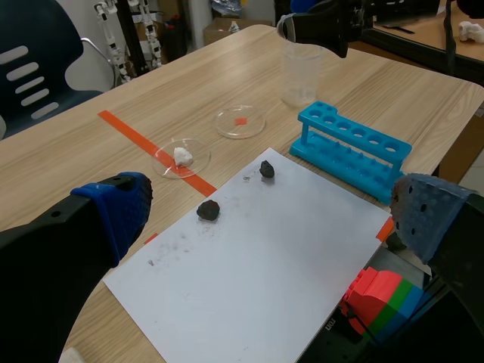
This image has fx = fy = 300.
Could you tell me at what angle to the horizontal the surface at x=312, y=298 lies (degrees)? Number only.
0

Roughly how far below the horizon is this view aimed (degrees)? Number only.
46

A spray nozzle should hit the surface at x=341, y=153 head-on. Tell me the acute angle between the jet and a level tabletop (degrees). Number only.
89

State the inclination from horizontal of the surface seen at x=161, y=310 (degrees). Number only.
0

